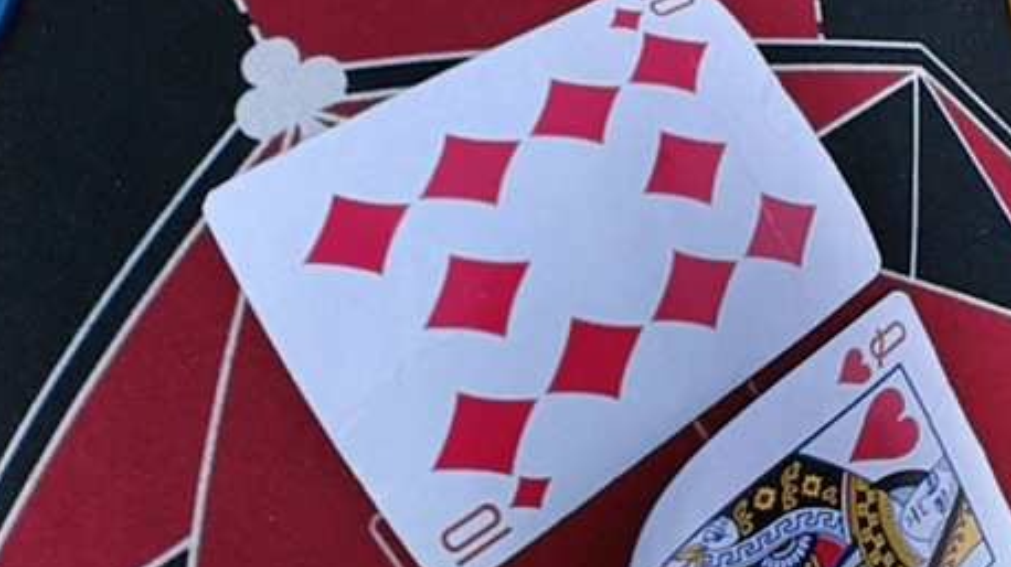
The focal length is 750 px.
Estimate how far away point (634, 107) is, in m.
0.11
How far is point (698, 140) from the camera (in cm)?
10.9
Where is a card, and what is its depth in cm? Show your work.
Location: (513, 274)
Opposite edges: (437, 78), (670, 435)
Apparent size = √((670 - 437)² + (435 - 78)²) = 426 px
Physical size ≈ 6.0 cm
Depth = focal length · physical size / apparent size = 750 · 6.0 / 426 = 10.6 cm
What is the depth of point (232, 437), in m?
0.09
